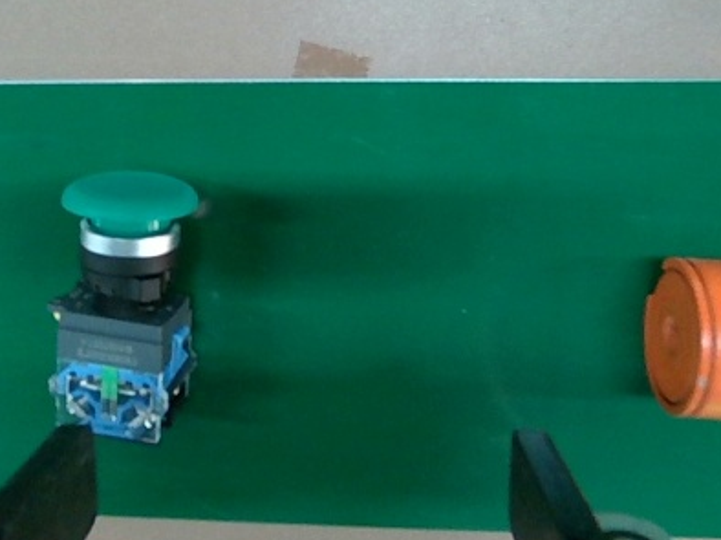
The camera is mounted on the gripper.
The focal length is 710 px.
Input: which way vertically in the image should the gripper go to back away from the green-capped button, down or up?
Output: down
Input: Going sideways, which direction moves the gripper away from the green-capped button: right or left?
Output: right
